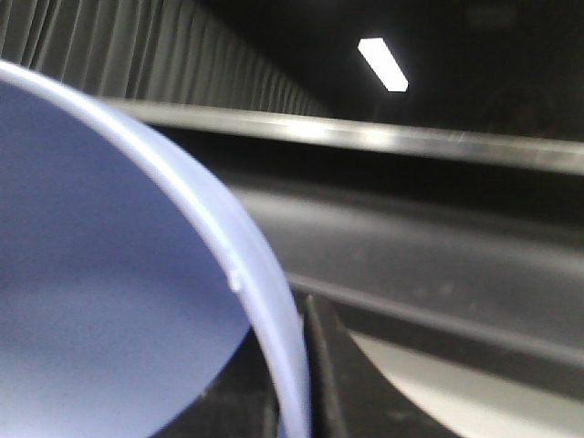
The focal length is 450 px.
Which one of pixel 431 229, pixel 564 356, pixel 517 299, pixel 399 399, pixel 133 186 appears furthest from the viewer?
pixel 431 229

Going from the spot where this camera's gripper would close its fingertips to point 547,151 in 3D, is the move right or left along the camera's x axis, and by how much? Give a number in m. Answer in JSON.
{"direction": "right", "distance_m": 0.145}

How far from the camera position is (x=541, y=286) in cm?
29.4

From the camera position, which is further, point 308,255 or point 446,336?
point 308,255

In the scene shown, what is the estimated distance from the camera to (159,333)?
0.15 metres

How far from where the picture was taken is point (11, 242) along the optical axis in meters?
0.14

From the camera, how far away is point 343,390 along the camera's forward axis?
7.3 centimetres

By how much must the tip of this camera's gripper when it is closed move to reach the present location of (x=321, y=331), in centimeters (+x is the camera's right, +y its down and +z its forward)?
(0.5, -0.6, -2.4)

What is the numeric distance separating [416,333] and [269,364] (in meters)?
0.24

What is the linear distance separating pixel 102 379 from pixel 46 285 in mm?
36

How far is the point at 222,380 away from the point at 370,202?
288mm

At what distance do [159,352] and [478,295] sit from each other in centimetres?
22.9

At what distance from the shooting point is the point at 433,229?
13.02 inches

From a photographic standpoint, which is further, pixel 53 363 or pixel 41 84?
pixel 53 363

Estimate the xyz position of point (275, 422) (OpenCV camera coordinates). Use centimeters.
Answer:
(-0.3, 3.2, 6.8)

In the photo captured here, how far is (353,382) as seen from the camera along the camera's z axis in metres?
0.08

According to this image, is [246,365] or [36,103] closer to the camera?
[246,365]

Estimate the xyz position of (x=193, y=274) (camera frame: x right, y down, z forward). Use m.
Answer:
(-0.032, 0.020, 0.140)

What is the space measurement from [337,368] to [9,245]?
114mm

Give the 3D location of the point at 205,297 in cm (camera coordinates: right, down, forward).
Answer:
(-2.8, 2.8, 14.0)

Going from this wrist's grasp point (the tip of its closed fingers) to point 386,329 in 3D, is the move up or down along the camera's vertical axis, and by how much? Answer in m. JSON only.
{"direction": "down", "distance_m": 0.051}

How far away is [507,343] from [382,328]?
0.255ft

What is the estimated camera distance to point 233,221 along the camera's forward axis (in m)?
0.09

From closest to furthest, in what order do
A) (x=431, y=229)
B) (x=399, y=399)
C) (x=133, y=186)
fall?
(x=399, y=399), (x=133, y=186), (x=431, y=229)

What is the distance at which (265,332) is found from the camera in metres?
0.08

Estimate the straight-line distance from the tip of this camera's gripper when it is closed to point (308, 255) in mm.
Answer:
236

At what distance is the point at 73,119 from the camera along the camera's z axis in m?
0.11
